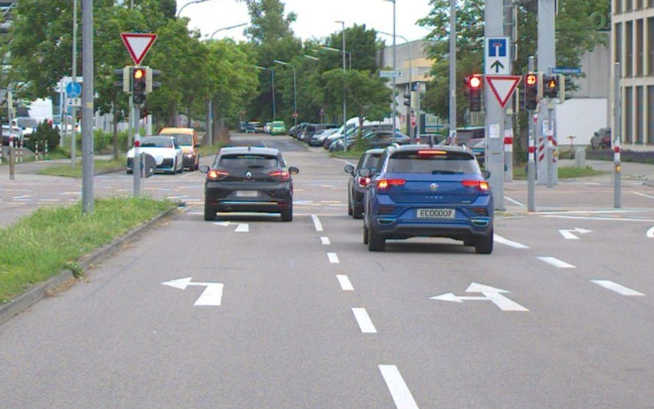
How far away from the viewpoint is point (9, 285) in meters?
22.2

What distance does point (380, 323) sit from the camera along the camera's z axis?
20.7 metres

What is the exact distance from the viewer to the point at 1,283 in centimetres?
2214

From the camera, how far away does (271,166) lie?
47.6 meters
